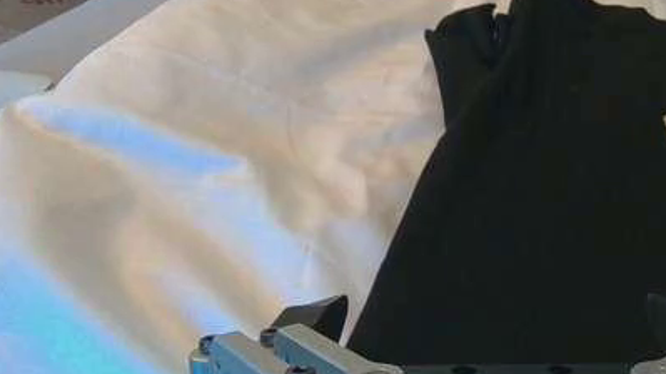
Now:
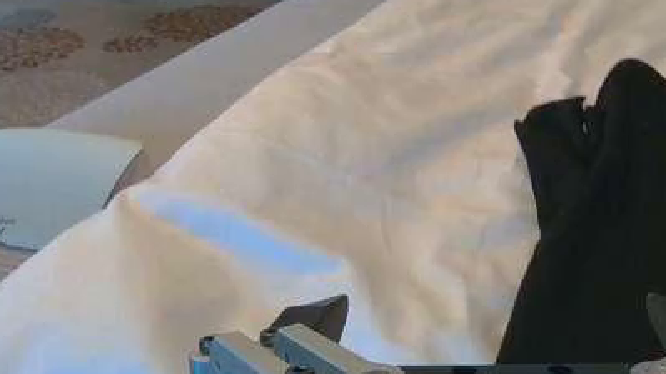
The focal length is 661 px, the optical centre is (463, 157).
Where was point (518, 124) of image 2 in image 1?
[428, 33]
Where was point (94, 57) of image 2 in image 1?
[12, 10]
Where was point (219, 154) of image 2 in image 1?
[115, 67]
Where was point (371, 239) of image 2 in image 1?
[274, 142]
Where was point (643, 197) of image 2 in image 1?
[548, 95]
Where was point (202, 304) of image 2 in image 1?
[94, 204]
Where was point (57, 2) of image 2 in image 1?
out of view
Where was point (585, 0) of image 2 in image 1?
out of view
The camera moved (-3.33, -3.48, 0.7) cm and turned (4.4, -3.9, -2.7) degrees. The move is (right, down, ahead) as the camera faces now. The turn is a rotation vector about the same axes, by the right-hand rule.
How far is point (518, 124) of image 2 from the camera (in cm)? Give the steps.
Match in image 1: (428, 33)
Lens distortion: small
With the camera's turn undone = (428, 33) rotated by (-4.4, 3.9, 2.7) degrees = (478, 85)
Shift in x = 478 - 518 = -40 px
Pixels from centre = 478 - 463 = 15 px
Depth = (focal length · move right - pixels from centre · move ahead) / shift = (661 · (-3.33) - 15 · 0.7) / (-40) = (-2201.13 - 10.5) / (-40) = -2211.63 / (-40) = 55.3 cm
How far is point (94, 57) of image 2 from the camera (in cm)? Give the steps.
Match in image 1: (12, 10)
Lens distortion: small
With the camera's turn undone = (12, 10) rotated by (-4.4, 3.9, 2.7) degrees = (87, 49)
Shift in y = 49 - 57 = -8 px, too small to triangulate
Depth ≈ 246.5 cm
